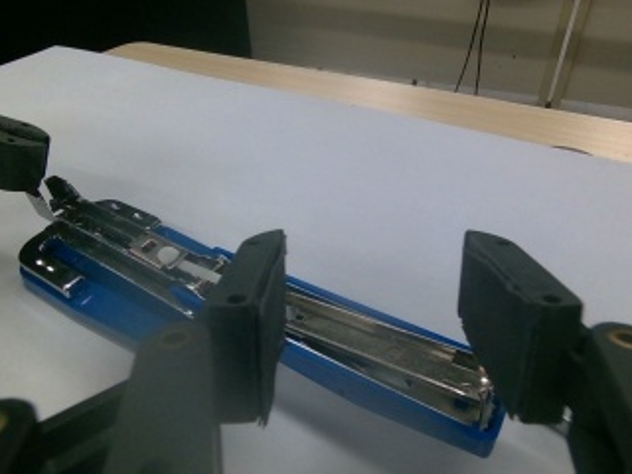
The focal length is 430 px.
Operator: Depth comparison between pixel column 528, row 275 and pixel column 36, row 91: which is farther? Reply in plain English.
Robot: Pixel column 36, row 91, it's more distant.
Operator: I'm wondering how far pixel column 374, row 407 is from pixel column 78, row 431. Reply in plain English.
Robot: Approximately 8.2 cm.
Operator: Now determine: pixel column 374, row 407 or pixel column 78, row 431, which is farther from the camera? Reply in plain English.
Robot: Pixel column 374, row 407 is deeper.
